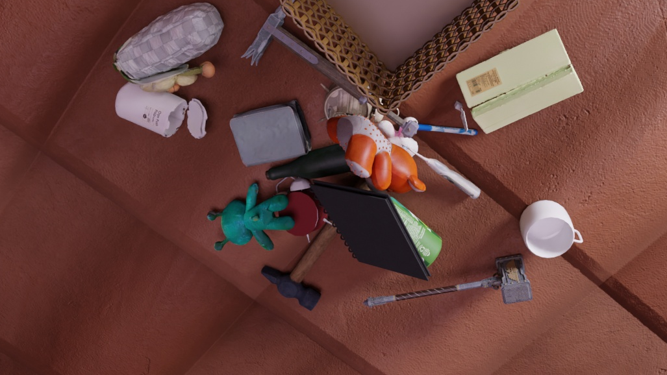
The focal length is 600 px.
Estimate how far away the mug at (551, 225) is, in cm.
111.2
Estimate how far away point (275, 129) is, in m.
1.045
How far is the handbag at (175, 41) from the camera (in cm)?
99.0
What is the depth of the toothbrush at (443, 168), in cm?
108.2
